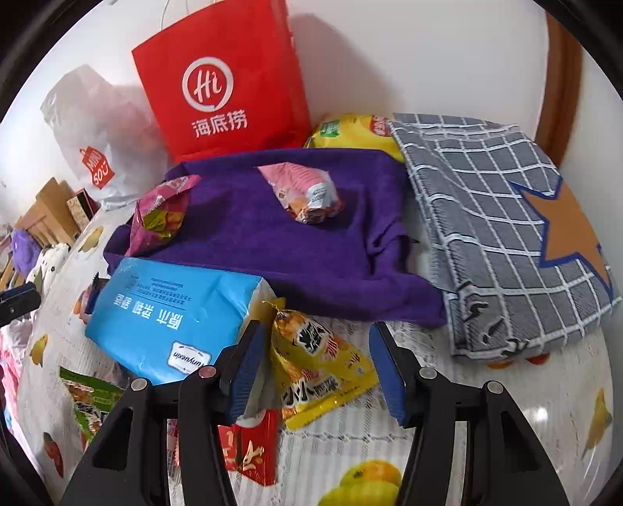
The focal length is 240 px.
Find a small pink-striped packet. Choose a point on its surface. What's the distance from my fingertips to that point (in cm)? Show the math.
Where the fingertips would meet: at (319, 330), depth: about 12.9 cm
Small pink-striped packet: at (304, 191), depth: about 20.4 cm
Forward = object depth - fingertip depth = 20.4 - 12.9 = 7.5 cm
Right of the fingertips: about -1.3 cm
Down from the fingertips: about -10.1 cm
Distance = sqrt(forward^2 + right^2 + down^2) = sqrt(7.5^2 + (-1.3)^2 + (-10.1)^2) = 12.6 cm
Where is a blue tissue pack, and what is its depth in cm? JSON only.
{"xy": [175, 311], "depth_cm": 12.4}
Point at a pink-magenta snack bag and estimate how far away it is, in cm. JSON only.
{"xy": [160, 214], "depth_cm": 21.6}
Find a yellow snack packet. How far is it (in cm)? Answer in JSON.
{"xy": [319, 362], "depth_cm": 12.1}
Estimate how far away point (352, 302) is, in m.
0.162
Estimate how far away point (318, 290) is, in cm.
16.0
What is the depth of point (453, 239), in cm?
15.4
